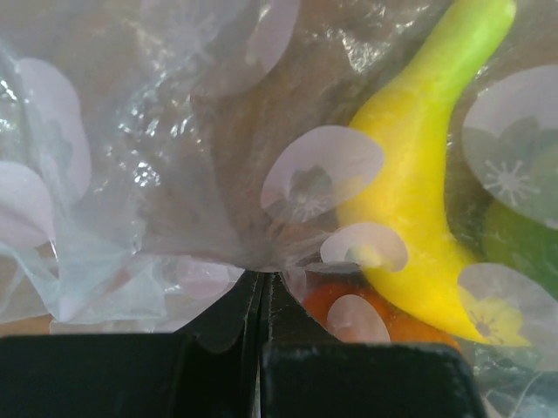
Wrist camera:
what's the real distance the point at (81, 403) to the point at (345, 201)
I need it in mm.
About 95 millimeters
closer one? the point at (361, 206) / the point at (81, 403)
The point at (81, 403)
What distance is the point at (327, 265) from the camera at in mm?
About 126 millimeters
